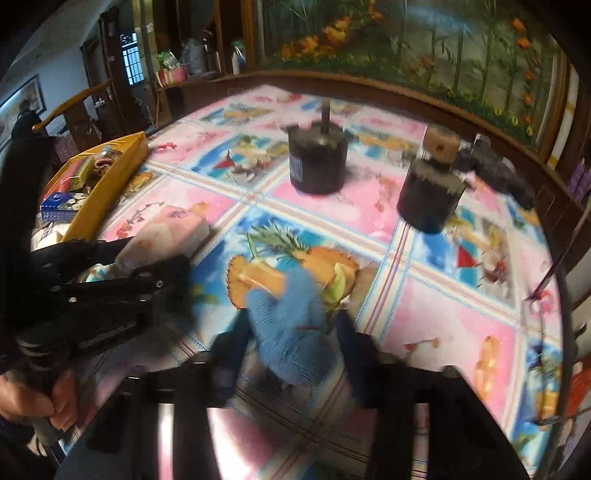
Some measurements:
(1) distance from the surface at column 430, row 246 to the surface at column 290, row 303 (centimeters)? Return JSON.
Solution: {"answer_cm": 14.9}
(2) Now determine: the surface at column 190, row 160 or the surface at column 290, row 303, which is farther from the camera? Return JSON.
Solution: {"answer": "surface at column 190, row 160"}
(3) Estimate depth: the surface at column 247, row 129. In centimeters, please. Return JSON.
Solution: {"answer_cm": 35.4}
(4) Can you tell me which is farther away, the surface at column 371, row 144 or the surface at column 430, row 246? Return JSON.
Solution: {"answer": "surface at column 371, row 144"}
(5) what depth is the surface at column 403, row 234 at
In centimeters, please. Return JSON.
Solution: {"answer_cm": 19.3}
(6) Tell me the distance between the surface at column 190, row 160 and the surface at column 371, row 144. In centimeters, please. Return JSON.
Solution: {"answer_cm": 27.7}
